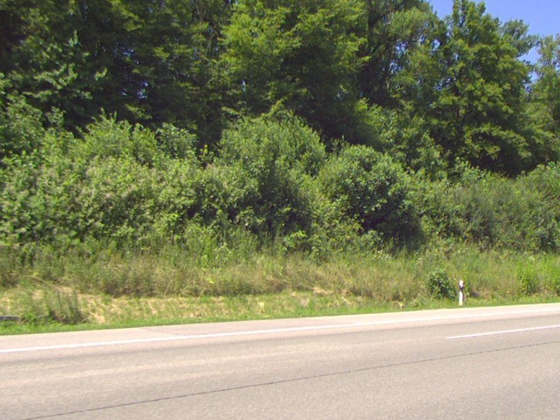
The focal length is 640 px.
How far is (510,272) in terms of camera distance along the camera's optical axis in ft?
113

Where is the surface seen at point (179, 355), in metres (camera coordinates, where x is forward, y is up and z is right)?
(11.09, -2.44, -1.75)

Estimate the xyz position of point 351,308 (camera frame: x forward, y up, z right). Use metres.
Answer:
(23.60, -3.53, 2.68)

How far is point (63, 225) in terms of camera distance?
21116 mm

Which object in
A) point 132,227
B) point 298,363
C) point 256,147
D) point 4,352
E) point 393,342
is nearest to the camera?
point 298,363

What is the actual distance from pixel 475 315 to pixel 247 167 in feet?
36.8

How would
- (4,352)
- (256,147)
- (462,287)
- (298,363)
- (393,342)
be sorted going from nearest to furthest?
(298,363)
(4,352)
(393,342)
(256,147)
(462,287)

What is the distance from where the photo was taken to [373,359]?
1018cm

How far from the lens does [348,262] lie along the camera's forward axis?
1071 inches

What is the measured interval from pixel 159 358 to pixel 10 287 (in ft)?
31.9

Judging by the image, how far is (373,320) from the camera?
18549 mm

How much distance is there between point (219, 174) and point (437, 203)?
14540mm

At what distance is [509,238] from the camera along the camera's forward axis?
122 ft

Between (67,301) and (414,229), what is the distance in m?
19.9

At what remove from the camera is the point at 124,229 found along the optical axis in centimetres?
2214

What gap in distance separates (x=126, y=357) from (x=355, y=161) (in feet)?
68.0

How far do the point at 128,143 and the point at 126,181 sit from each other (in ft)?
8.49

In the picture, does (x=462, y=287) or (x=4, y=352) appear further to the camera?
(x=462, y=287)

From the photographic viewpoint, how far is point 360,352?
11245 millimetres

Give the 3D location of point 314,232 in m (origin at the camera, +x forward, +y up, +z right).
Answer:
(28.00, -0.95, 1.51)

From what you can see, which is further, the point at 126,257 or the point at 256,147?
the point at 256,147

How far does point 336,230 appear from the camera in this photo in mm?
28815

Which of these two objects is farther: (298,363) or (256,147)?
(256,147)
